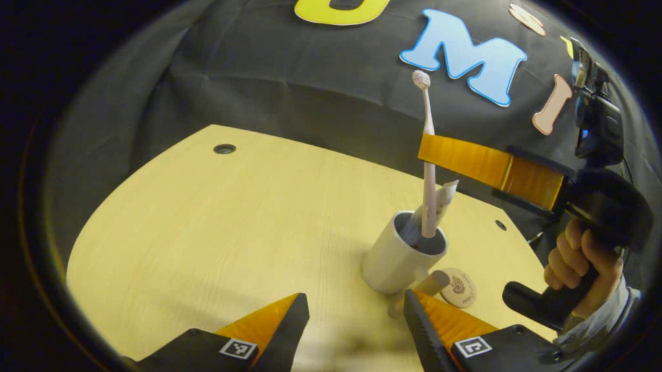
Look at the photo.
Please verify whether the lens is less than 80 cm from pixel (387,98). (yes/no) yes
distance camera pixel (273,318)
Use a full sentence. The depth of pixel (273,318) is 9.9 cm.
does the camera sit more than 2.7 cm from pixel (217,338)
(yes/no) yes
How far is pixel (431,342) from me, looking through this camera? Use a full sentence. The estimated depth of pixel (431,342) from the camera is 6.3 cm.
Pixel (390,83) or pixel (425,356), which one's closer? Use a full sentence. Of pixel (425,356) and pixel (390,83), the shallower in depth is pixel (425,356).
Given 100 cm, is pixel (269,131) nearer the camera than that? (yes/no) yes
